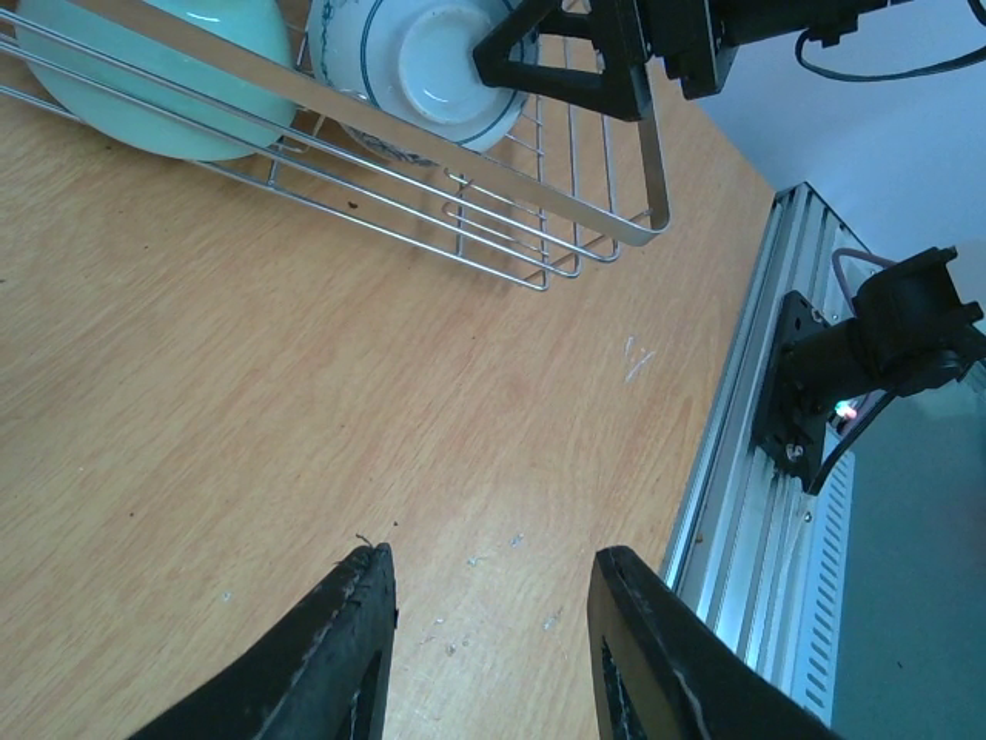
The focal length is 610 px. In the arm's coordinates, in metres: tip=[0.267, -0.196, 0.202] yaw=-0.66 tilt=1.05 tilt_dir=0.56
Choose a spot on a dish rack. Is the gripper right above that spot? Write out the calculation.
Dish rack: pixel (526, 199)
Going straight down, the gripper lands at: (246, 642)
Offset right in the image ≈ 0.061 m
Offset up in the image ≈ 0.175 m
Image right, in the arm's axes = (cos(yaw), sin(yaw)) = (cos(-0.66), sin(-0.66)) = (0.790, -0.613)
Image up, in the arm's axes = (-sin(yaw), cos(yaw)) = (0.613, 0.790)
Move = offset right · image right + offset up · image up = 0.061 · (0.790, -0.613) + 0.175 · (0.613, 0.790) = (0.155, 0.101) m
New position = tip + move = (0.267, -0.196) + (0.155, 0.101) = (0.422, -0.095) m
Length of the move = √(0.155² + 0.101²) = 0.185 m
Lined up (within 0.02 m)? 0.185 ≥ 0.02, so no
